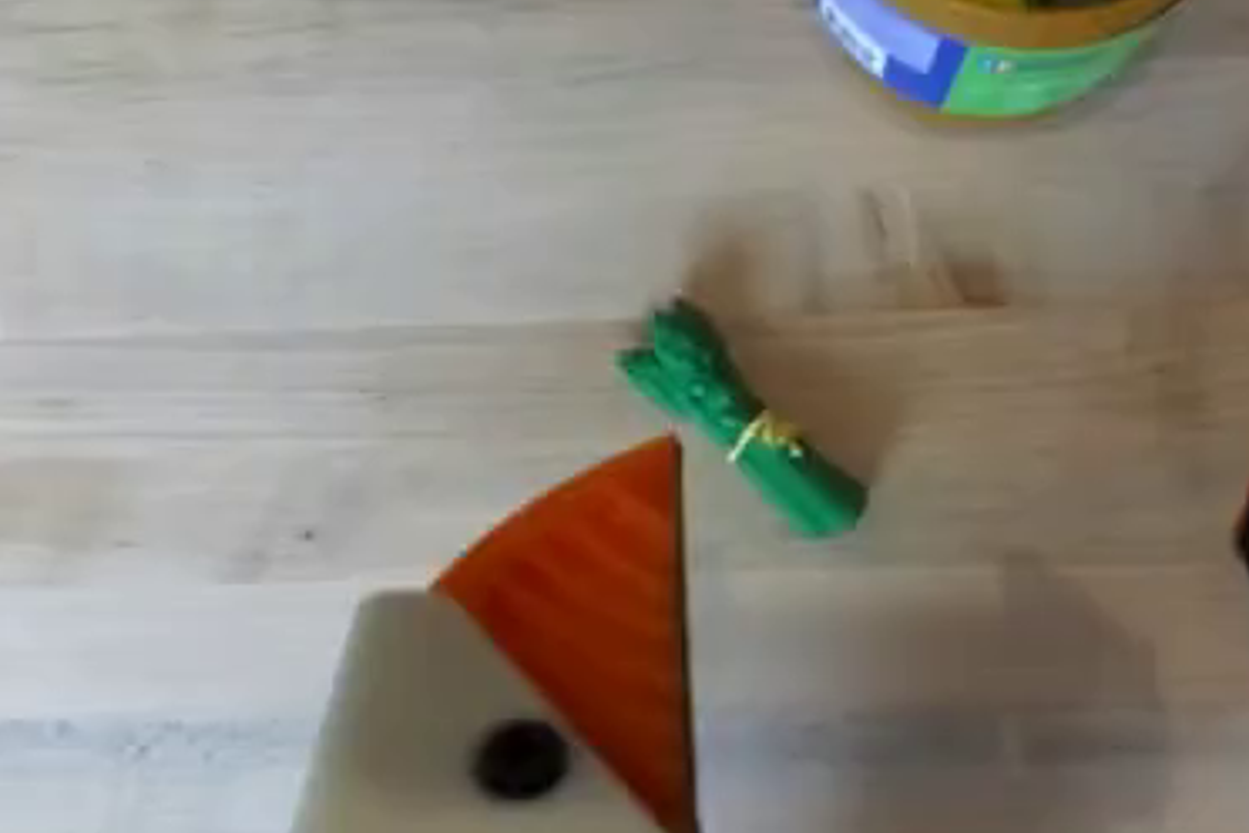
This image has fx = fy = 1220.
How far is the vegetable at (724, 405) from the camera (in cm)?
43.5
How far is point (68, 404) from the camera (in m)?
0.46
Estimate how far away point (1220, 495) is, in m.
0.43
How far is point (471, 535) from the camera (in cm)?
44.1
